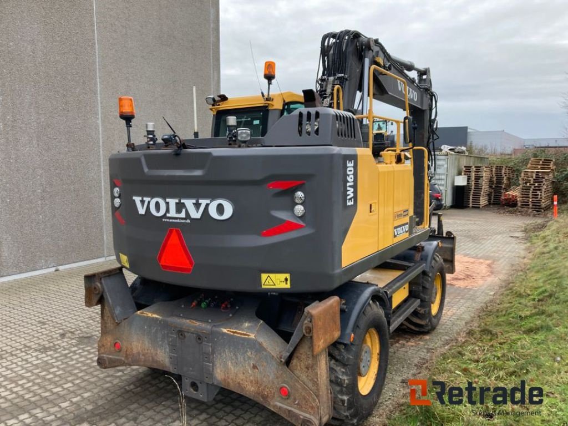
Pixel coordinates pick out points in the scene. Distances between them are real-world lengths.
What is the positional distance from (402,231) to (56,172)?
6.80m

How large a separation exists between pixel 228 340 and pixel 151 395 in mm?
1453

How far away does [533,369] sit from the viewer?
4230mm

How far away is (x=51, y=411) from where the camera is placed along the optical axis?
395cm

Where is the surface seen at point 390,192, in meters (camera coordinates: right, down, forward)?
(0.99, -0.19, 4.18)

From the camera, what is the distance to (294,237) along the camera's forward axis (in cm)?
307

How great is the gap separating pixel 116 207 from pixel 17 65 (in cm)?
557

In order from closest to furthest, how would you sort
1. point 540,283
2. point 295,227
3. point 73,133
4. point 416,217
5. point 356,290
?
point 295,227
point 356,290
point 416,217
point 540,283
point 73,133

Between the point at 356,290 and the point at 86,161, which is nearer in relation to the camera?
the point at 356,290

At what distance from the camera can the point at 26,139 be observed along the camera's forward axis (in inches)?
315

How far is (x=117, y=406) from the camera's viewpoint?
400 centimetres

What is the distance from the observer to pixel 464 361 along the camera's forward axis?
4.64 meters

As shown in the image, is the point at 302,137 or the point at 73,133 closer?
the point at 302,137

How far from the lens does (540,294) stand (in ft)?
21.8

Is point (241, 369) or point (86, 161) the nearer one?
point (241, 369)

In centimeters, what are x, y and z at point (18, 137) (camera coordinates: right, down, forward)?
(-465, -132, 789)

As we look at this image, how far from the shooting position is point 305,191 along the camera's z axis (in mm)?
3025

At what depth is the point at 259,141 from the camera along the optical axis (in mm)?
3391

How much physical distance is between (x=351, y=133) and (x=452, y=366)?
105 inches

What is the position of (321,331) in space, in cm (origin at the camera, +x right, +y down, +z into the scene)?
(25, 79, 299)

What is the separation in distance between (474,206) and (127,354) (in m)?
19.5

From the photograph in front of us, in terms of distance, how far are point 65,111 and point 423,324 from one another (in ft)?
24.2

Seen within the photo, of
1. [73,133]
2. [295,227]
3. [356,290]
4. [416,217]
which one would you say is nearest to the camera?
[295,227]
